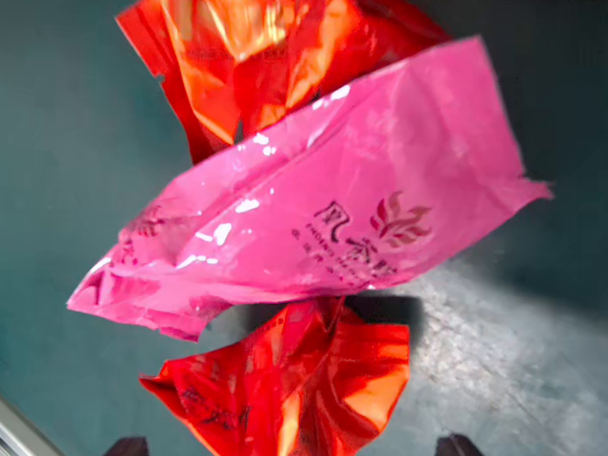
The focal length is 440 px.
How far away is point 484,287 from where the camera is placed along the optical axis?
0.457ft

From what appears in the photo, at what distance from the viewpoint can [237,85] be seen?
123 mm

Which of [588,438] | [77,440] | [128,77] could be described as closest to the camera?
[588,438]

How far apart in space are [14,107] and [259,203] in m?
0.17

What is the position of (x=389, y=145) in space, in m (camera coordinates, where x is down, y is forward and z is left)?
(-0.017, 0.101, -0.019)

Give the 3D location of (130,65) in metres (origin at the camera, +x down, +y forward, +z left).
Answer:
(-0.061, 0.172, 0.071)

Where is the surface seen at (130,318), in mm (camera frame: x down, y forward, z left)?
(28, 142, 58)

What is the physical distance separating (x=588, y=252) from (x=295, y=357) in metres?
0.09

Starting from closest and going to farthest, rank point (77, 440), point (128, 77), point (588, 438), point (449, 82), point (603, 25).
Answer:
point (449, 82) → point (603, 25) → point (588, 438) → point (128, 77) → point (77, 440)

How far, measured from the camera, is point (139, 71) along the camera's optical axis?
171 mm

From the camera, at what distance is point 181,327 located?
151mm

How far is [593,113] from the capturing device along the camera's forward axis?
0.395 ft

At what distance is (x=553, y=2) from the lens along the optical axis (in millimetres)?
118

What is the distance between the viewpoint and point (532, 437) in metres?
0.14

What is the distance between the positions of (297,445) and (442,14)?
122 mm

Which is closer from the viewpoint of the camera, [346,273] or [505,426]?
[346,273]

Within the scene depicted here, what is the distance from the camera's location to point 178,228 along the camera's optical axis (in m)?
0.12

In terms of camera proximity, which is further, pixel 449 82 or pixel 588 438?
pixel 588 438

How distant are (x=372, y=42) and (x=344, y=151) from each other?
0.081 feet

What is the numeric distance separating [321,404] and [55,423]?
0.19 meters

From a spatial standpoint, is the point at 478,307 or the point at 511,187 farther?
the point at 478,307

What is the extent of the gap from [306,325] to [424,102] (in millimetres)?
72

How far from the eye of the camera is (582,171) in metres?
0.12
